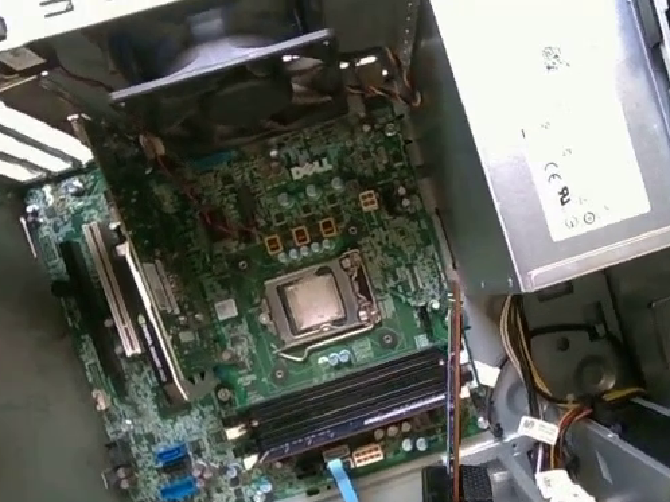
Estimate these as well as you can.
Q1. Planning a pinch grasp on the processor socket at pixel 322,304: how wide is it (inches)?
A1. 2.7 in

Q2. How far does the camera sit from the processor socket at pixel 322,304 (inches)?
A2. 13.7 in

